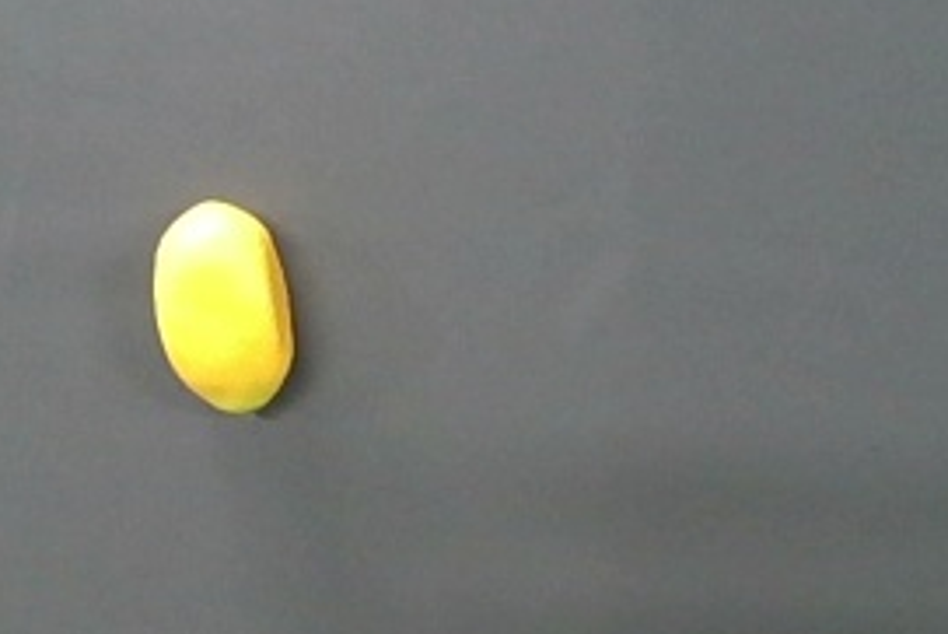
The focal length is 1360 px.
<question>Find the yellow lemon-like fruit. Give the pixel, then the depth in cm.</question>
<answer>[229, 309], 53.8 centimetres</answer>
